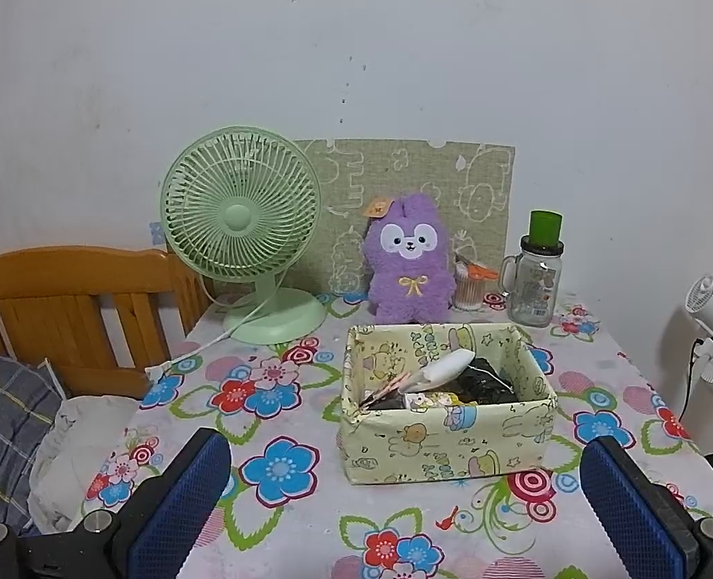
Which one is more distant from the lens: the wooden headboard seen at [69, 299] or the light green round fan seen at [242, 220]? wooden headboard
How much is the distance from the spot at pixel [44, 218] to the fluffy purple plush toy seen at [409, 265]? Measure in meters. 0.817
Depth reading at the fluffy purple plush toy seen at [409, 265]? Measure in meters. 0.659
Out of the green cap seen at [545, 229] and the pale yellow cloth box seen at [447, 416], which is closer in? pale yellow cloth box
